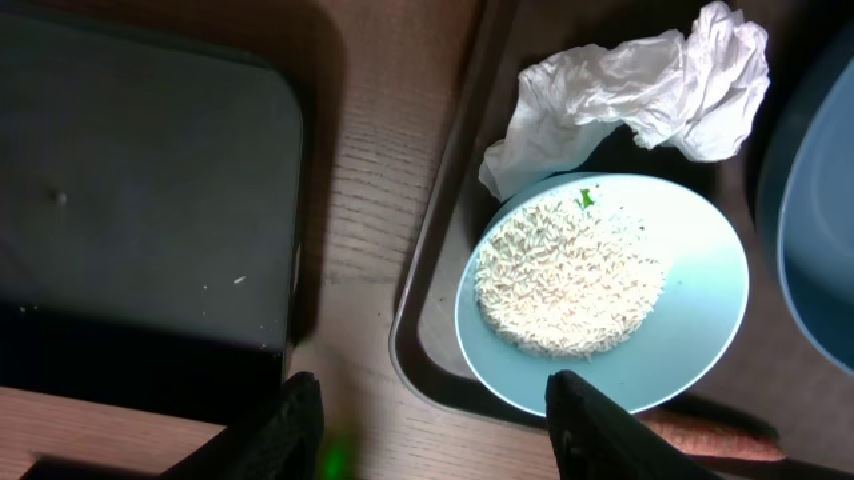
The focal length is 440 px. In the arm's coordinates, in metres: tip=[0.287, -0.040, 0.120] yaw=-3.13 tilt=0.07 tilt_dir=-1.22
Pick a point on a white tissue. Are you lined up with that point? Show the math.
White tissue: at (671, 86)
Going straight down, the gripper lands at: (435, 212)
Error right in the picture: about 0.084 m
Error up in the picture: about 0.061 m
Picture right, in the arm's axes = (cos(yaw), sin(yaw)) = (cos(-3.13), sin(-3.13)) = (-1.000, -0.012)
Picture up, in the arm's axes = (-sin(yaw), cos(yaw)) = (0.012, -1.000)
Move = error right * picture right + error up * picture up = 0.084 * (-1.000, -0.012) + 0.061 * (0.012, -1.000) = (-0.083, -0.062) m
New position = tip + move = (0.287, -0.040) + (-0.083, -0.062) = (0.204, -0.102) m
Distance to move = sqrt((-0.083)^2 + (-0.062)^2) = 0.104 m
Lined up (within 0.02 m)? 0.104 >= 0.02, so no
